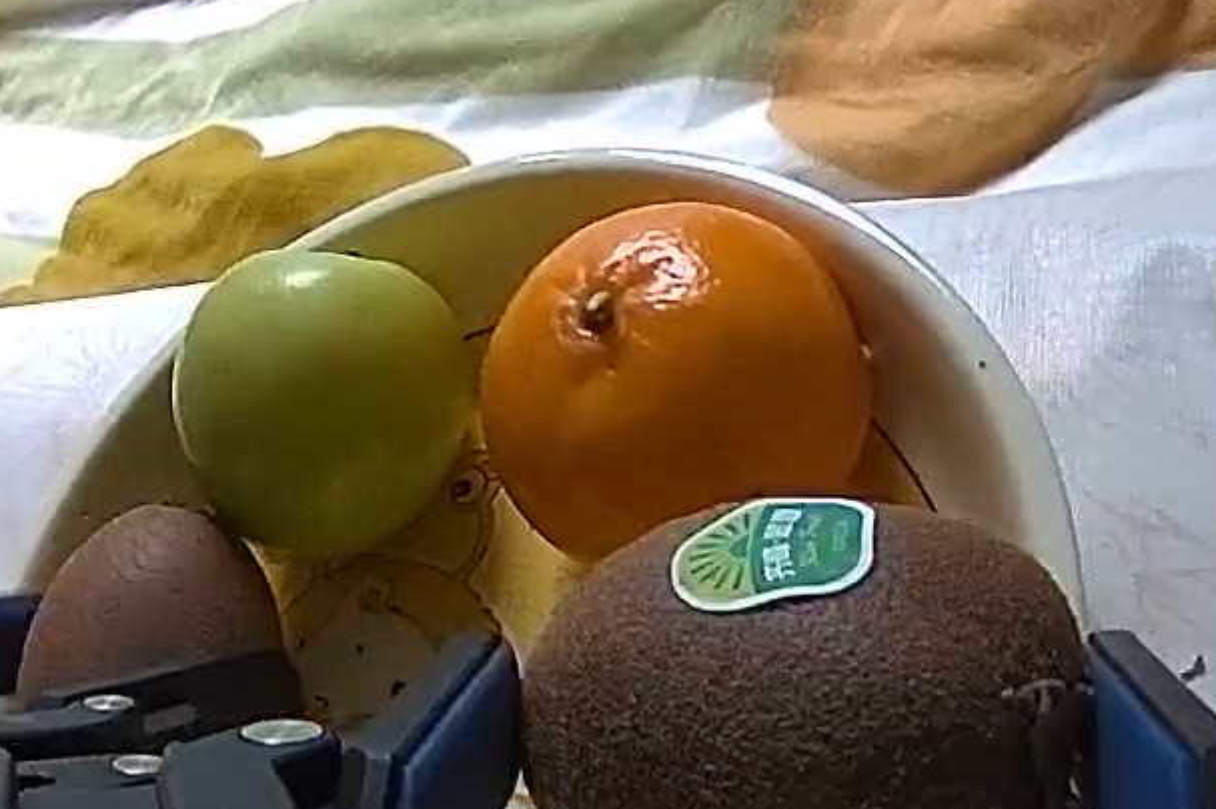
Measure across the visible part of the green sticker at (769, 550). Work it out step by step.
Real size ≈ 1.9 cm
Opposite edges: (669, 570), (873, 531)
Size in pixels = √((873 - 669)² + (570 - 531)²) = 208 px
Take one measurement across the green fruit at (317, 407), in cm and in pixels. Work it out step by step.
Real size ≈ 5.2 cm
Opposite edges: (286, 549), (351, 256)
Size in pixels = √((351 - 286)² + (549 - 256)²) = 300 px
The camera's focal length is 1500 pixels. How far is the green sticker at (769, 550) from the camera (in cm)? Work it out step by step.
Depth = focal length · real size / size in pixels = 1500 · 1.9 / 208 = 13.7 cm
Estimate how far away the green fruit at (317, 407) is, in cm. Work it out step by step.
Depth = focal length · real size / size in pixels = 1500 · 5.2 / 300 = 26.0 cm
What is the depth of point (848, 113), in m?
0.544
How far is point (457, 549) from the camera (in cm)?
26.5
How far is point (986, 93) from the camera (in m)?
0.533
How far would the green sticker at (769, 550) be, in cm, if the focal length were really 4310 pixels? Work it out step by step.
Depth = focal length · real size / size in pixels = 4310 · 1.9 / 208 = 39.4 cm
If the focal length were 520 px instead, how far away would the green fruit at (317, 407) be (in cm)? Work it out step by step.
Depth = focal length · real size / size in pixels = 520 · 5.2 / 300 = 9.0 cm
